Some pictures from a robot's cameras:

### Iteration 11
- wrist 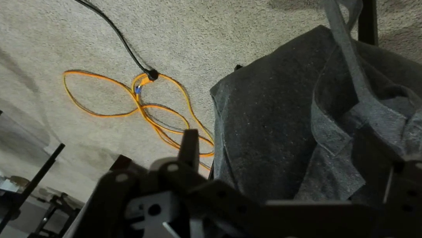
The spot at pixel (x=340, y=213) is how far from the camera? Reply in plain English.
The spot at pixel (x=340, y=213) is at a depth of 9.1 centimeters.

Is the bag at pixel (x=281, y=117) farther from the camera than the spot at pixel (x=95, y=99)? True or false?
false

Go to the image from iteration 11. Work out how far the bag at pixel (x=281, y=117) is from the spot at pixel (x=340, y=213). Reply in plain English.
The bag at pixel (x=281, y=117) and the spot at pixel (x=340, y=213) are 22.8 centimeters apart.

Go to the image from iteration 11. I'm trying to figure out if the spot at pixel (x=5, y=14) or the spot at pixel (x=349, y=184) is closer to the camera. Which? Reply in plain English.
Looking at the spot at pixel (x=5, y=14) and the spot at pixel (x=349, y=184), what sits nearer the lens is the spot at pixel (x=349, y=184).


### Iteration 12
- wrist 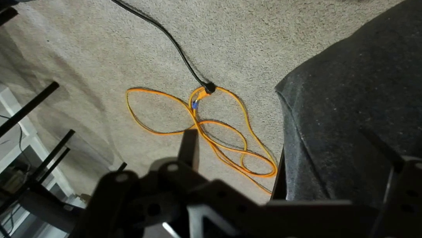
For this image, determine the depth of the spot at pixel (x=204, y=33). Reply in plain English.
The spot at pixel (x=204, y=33) sits 80.1 centimeters from the camera.

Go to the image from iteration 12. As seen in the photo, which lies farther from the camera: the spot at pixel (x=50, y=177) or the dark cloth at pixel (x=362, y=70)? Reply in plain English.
For the spot at pixel (x=50, y=177) versus the dark cloth at pixel (x=362, y=70), the deeper object is the spot at pixel (x=50, y=177).

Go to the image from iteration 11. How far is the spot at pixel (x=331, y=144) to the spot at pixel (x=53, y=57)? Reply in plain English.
Going straight from the spot at pixel (x=331, y=144) to the spot at pixel (x=53, y=57) covers 116.6 centimeters.

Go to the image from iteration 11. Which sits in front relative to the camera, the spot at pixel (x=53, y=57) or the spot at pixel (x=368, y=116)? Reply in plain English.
Of the spot at pixel (x=53, y=57) and the spot at pixel (x=368, y=116), nearest the camera position is the spot at pixel (x=368, y=116).

